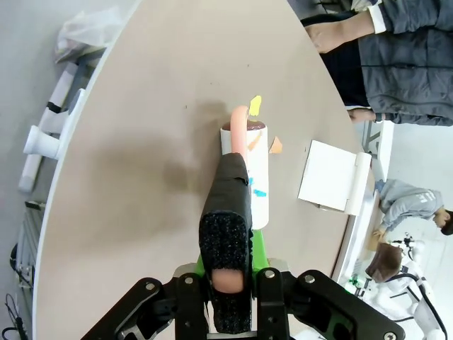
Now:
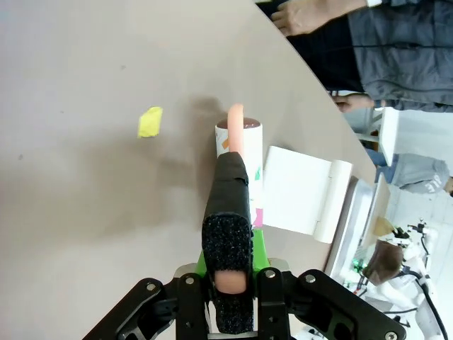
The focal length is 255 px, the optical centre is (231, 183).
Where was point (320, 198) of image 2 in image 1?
[349, 182]
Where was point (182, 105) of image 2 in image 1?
[270, 99]
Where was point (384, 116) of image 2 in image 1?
[381, 134]
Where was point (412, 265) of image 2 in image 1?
[409, 267]
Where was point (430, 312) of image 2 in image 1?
[428, 310]
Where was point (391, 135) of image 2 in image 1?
[386, 152]
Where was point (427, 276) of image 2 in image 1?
[423, 278]
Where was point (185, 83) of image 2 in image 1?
[272, 85]
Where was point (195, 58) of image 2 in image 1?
[278, 68]
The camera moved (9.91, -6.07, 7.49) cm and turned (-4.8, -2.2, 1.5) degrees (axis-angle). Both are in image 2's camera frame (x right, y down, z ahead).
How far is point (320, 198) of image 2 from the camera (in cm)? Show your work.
In image 1: (349, 182)
Lens distortion: too large to triangulate
Estimated depth ≈ 32.1 cm
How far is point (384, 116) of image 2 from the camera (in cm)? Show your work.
In image 1: (381, 134)
Lens distortion: too large to triangulate
Estimated depth ≈ 106.0 cm
